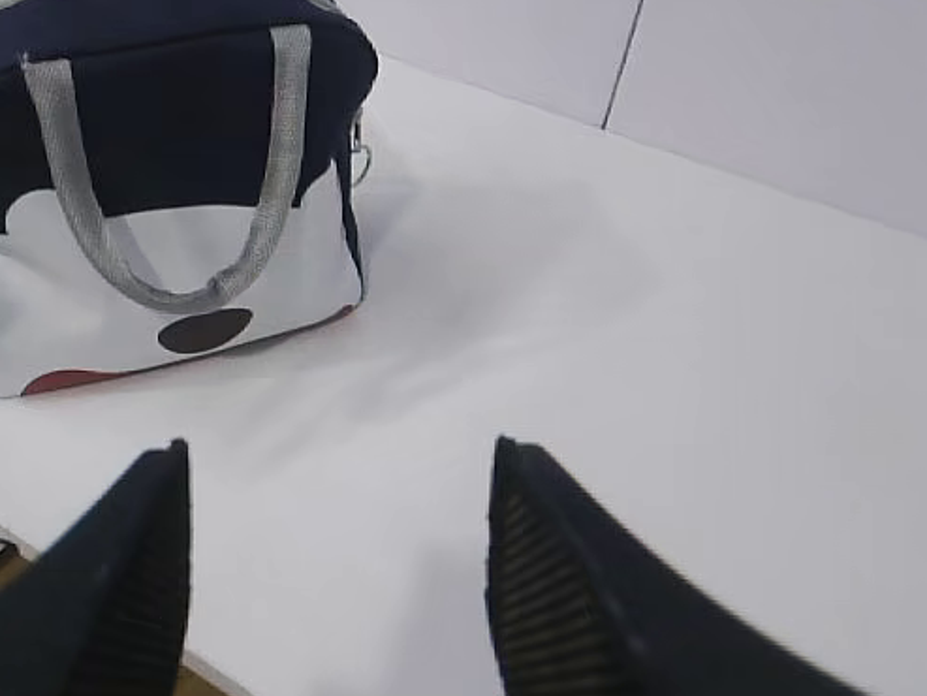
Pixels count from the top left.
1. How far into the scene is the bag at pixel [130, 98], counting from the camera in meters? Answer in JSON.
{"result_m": 0.41}
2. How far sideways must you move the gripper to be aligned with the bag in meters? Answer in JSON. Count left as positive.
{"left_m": 0.08}
